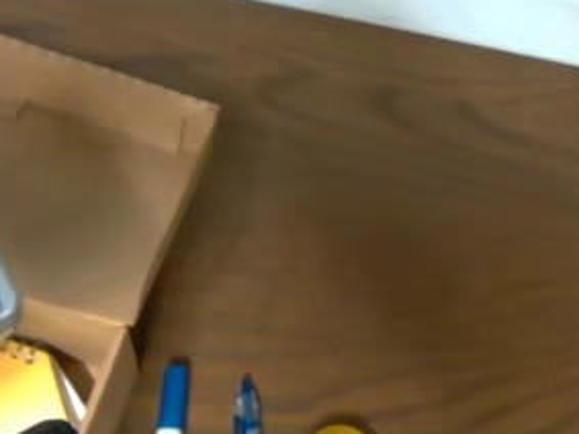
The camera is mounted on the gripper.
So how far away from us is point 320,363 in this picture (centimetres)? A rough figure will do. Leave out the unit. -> 45
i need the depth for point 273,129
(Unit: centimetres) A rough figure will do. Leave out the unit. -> 52
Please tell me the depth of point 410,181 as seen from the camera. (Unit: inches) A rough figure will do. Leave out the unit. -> 20
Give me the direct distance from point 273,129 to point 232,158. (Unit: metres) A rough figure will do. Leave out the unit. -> 0.04
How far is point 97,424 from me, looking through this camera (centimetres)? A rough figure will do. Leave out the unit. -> 36
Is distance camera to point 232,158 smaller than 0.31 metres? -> no
